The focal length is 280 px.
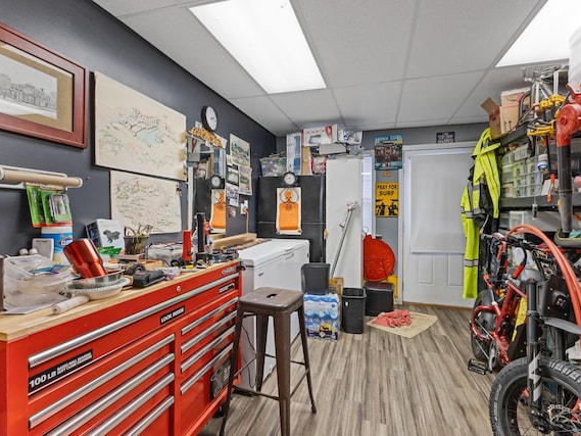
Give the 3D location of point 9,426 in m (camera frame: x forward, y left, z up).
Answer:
(0.72, 0.70, -0.52)

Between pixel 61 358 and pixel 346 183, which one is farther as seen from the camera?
pixel 346 183

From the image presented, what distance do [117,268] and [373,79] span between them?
234cm

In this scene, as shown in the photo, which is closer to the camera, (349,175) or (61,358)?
(61,358)

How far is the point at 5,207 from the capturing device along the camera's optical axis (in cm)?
122

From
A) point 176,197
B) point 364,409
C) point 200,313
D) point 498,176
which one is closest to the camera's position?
point 200,313

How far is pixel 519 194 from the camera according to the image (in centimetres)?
253

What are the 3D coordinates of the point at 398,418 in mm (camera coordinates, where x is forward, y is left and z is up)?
(1721, -664, -1223)

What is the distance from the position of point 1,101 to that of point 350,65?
6.78 feet

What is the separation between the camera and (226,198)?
2870mm

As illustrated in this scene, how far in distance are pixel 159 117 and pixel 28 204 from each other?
99cm

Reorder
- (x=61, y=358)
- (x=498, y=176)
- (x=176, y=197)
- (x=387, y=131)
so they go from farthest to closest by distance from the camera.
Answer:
(x=387, y=131)
(x=498, y=176)
(x=176, y=197)
(x=61, y=358)

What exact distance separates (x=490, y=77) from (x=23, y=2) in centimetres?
306

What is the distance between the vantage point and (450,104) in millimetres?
2978

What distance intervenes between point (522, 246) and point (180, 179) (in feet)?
7.41

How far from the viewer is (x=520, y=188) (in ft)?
8.23

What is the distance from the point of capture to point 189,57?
210 centimetres

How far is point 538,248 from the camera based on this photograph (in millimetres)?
1423

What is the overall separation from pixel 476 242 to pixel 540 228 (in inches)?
33.7

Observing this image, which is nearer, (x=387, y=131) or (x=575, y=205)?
(x=575, y=205)

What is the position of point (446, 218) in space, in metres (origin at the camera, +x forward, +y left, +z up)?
(3.77, -2.11, 0.00)

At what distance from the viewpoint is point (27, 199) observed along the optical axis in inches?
50.7

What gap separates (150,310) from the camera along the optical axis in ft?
3.72
